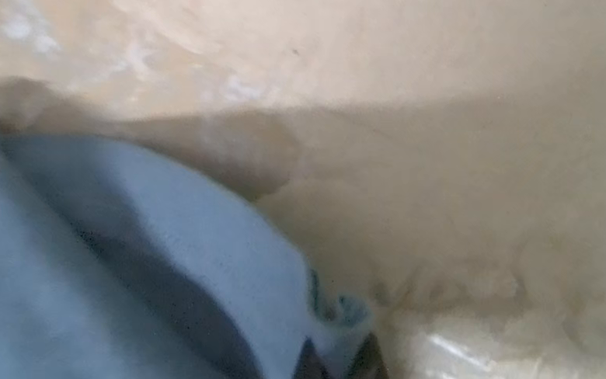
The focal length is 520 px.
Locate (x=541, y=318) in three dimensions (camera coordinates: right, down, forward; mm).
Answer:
(51, 24, 114)

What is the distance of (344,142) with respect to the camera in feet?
0.404

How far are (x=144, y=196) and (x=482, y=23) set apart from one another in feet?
0.293

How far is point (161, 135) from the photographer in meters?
0.141

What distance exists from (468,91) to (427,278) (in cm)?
4.0

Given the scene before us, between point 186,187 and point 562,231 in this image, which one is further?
point 186,187

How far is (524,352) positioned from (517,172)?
0.036 meters

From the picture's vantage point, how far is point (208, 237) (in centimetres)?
13.0

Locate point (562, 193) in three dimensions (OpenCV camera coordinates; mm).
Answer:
(54, 0, 108)

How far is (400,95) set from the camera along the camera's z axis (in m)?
0.117

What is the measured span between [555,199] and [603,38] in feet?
0.107

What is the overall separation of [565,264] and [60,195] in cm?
12.3

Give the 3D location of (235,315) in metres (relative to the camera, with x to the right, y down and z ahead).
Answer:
(-0.015, 0.026, 0.130)

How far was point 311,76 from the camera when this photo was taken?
0.405 ft

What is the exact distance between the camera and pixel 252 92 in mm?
130

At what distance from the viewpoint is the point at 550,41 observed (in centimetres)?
10.3

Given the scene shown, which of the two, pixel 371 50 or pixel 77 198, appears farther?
pixel 77 198

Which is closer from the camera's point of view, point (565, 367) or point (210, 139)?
point (565, 367)

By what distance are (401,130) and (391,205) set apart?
1.6cm

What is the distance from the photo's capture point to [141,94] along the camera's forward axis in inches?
5.57

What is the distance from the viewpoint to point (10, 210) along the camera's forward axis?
5.60 inches
